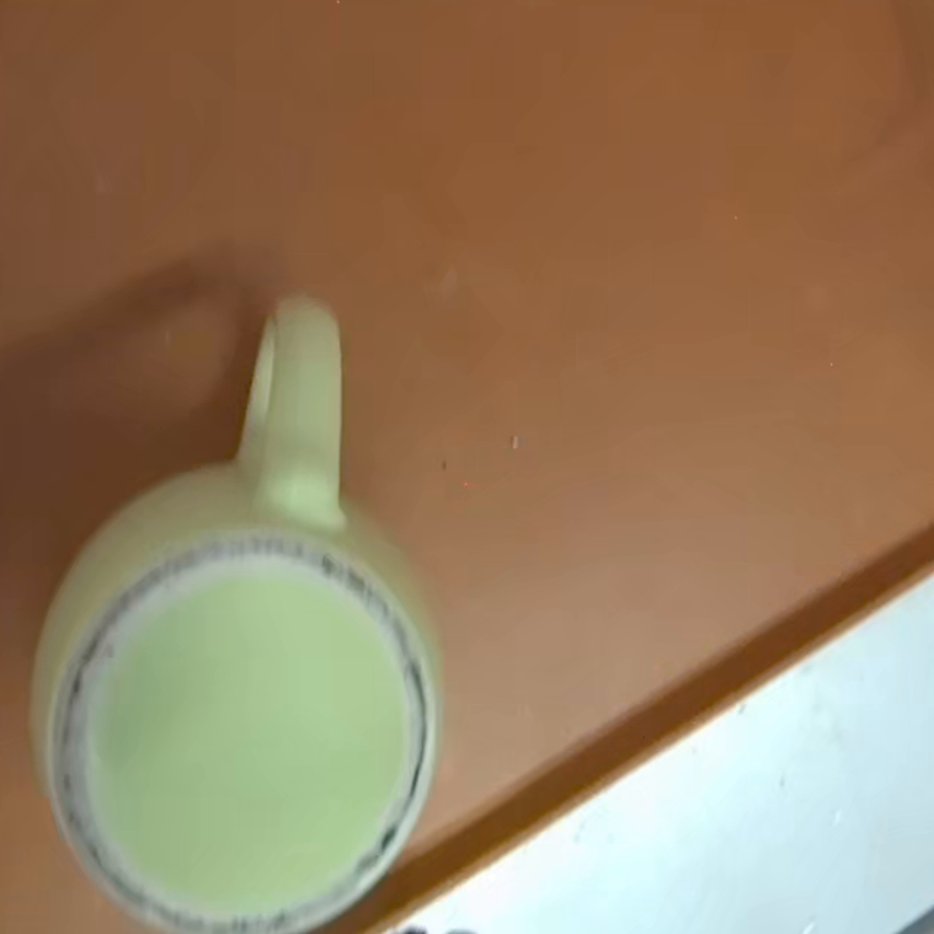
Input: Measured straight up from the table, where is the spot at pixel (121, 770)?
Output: Approximately 4.1 inches
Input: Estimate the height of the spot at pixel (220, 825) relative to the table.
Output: Approximately 4.0 inches
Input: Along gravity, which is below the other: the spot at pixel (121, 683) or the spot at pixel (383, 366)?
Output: The spot at pixel (383, 366)
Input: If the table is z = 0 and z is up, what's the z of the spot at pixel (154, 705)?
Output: Approximately 4.1 inches
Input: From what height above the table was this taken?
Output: Approximately 10.1 inches
